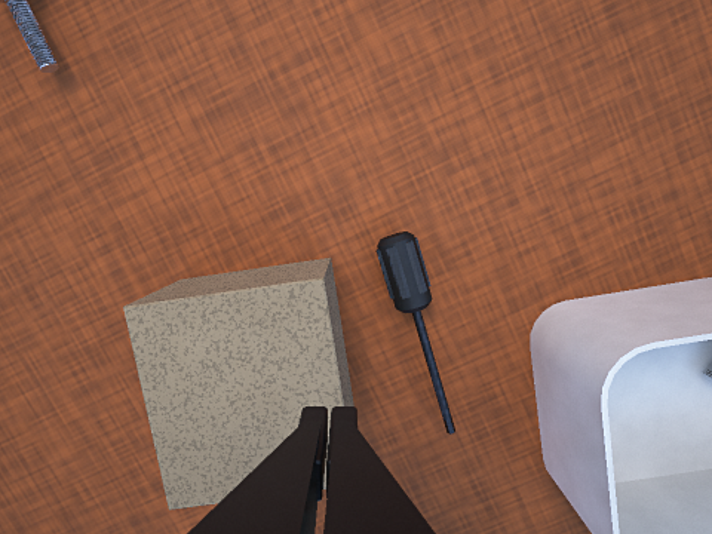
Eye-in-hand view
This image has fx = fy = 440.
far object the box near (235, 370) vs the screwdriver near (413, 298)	the screwdriver
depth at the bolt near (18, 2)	0.225 meters
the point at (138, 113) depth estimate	0.249 meters
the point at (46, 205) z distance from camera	0.257 meters
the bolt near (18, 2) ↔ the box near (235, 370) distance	0.222 meters
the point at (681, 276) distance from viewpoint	0.266 meters
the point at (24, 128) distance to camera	0.250 meters
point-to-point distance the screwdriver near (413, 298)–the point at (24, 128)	0.243 meters
